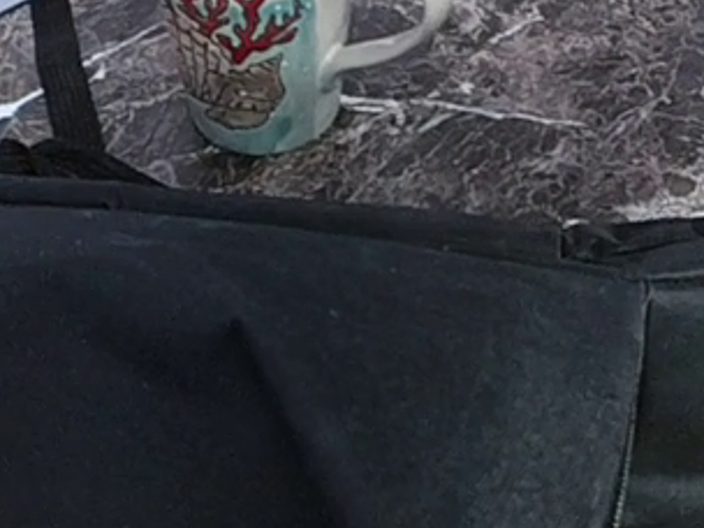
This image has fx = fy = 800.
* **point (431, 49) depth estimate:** 41 centimeters.
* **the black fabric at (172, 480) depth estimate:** 17 centimeters.
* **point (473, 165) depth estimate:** 36 centimeters.
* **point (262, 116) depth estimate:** 34 centimeters.
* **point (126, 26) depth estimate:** 43 centimeters.
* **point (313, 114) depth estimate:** 36 centimeters.
